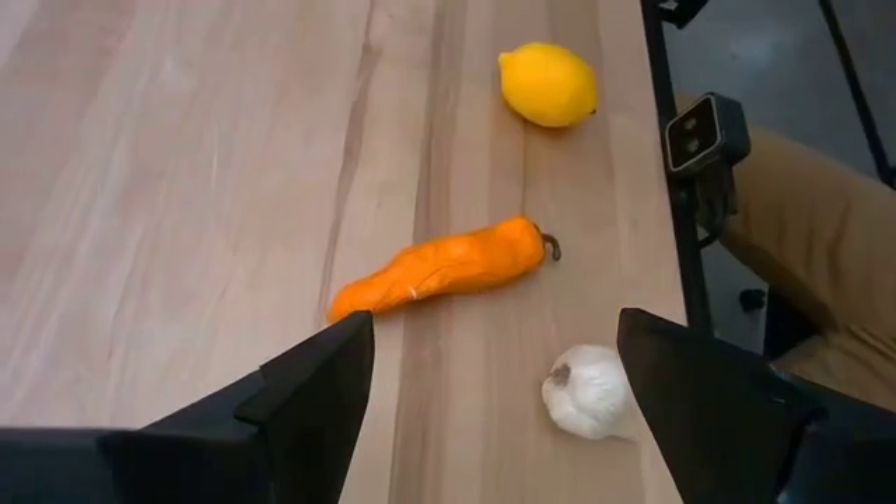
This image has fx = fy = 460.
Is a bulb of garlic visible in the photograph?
Yes, a bulb of garlic is visible on the table.

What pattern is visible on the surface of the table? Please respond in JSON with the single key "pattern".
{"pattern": "wood grain"}

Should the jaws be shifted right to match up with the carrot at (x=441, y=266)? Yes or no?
no

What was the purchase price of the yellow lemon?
Cannot be determined from the photograph.

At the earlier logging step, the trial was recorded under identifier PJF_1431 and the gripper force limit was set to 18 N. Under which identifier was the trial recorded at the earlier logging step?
The trial was recorded under identifier PJF_1431.

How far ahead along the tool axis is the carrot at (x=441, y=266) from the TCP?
about 0.122 m

